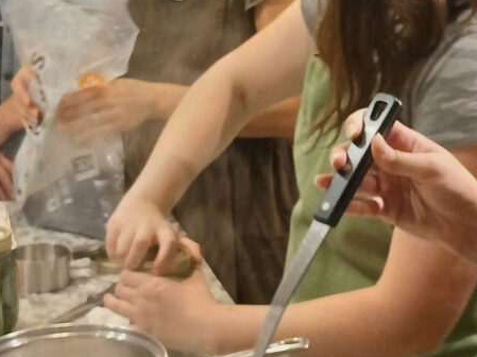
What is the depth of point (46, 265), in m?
1.479
